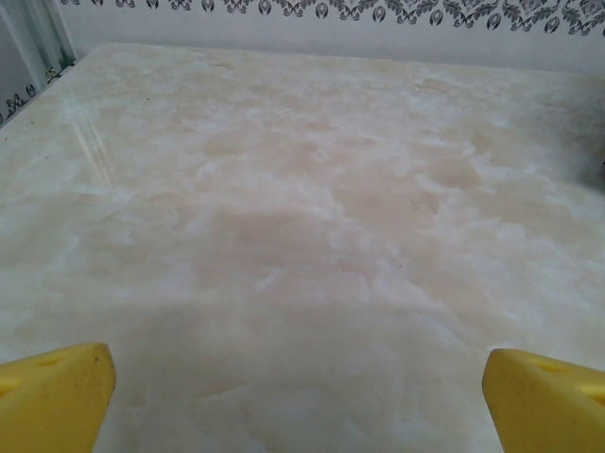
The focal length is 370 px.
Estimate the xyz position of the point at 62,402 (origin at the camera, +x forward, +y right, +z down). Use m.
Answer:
(0.075, -0.048, 0.035)

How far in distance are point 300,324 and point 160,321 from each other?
68 mm

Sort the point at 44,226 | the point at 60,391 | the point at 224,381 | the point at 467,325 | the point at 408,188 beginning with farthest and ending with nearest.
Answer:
the point at 408,188 → the point at 44,226 → the point at 467,325 → the point at 224,381 → the point at 60,391

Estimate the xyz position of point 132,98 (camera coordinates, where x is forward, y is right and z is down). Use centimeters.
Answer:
(32.9, -14.6, -11.7)

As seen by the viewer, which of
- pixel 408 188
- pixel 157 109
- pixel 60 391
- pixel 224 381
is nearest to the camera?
pixel 60 391

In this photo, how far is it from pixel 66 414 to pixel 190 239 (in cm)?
14.5

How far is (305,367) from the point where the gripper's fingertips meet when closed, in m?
0.078

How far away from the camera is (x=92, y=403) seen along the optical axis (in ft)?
0.280

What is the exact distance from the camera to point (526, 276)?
206 mm

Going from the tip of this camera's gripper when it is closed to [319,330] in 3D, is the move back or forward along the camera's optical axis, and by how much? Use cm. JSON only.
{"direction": "forward", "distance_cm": 8.6}

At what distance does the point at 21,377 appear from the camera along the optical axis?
0.235 feet

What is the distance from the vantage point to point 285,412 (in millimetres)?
153

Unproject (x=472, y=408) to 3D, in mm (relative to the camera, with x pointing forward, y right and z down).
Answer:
(156, 75, 76)

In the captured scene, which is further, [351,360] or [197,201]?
[197,201]

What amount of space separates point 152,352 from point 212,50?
351mm

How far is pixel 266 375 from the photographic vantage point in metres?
0.163

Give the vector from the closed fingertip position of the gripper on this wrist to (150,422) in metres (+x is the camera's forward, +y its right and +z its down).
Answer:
(0.055, -0.059, 0.044)

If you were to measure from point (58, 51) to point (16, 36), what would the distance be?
0.040 m

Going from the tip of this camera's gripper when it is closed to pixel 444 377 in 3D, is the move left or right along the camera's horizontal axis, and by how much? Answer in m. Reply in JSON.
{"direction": "right", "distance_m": 0.066}

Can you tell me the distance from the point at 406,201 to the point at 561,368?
17.6 cm

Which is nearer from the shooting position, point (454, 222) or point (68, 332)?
point (68, 332)

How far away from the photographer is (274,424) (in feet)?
0.492

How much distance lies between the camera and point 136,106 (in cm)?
32.0

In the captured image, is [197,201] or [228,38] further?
[228,38]

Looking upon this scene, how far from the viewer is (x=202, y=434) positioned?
0.146 metres

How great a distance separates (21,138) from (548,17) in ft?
1.645

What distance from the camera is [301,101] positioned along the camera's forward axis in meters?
0.335
